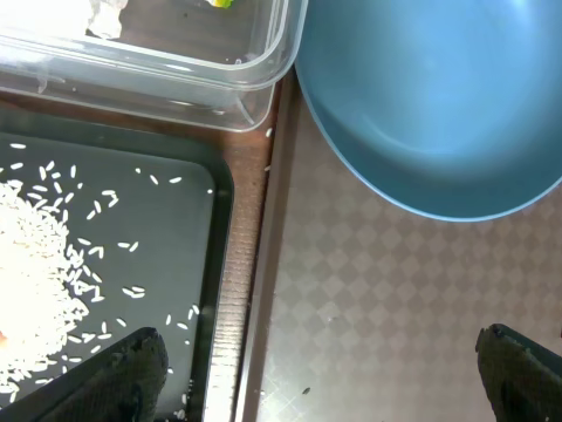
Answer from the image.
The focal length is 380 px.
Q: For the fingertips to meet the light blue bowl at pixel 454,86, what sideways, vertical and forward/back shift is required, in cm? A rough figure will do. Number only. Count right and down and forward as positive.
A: (9, -3, 20)
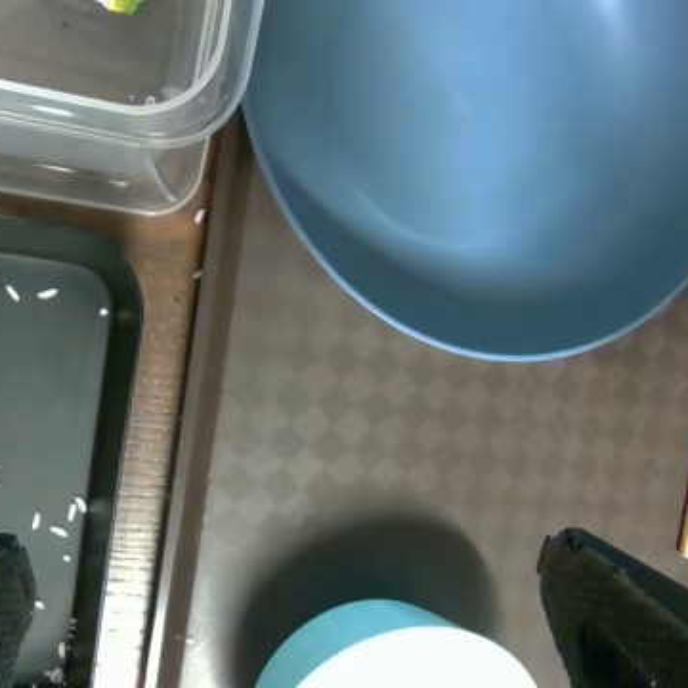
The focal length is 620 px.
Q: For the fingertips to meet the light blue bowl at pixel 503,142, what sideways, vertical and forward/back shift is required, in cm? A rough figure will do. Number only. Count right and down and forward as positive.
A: (9, -3, 20)
